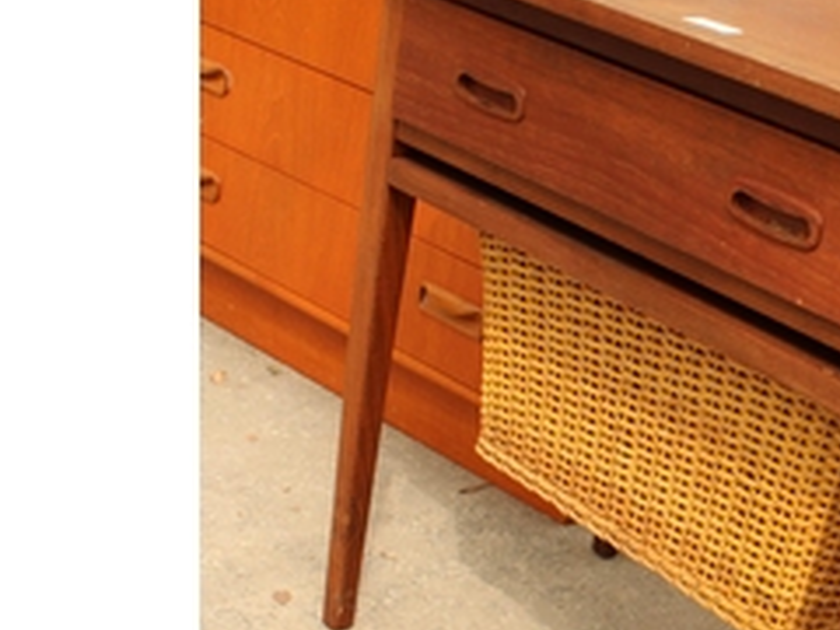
(1) Is the tapered wooden leg at (365, 390) more than 0.05 m wide, edge to edge? (yes/no)
Solution: No.
(2) Between the teak sewing table at (838, 267) and the woven wicker basket at (673, 453), which is nearer the lens?
Solution: teak sewing table
(3) Depth reading at the tapered wooden leg at (365, 390) (meters)? Number only.
Solution: 2.41
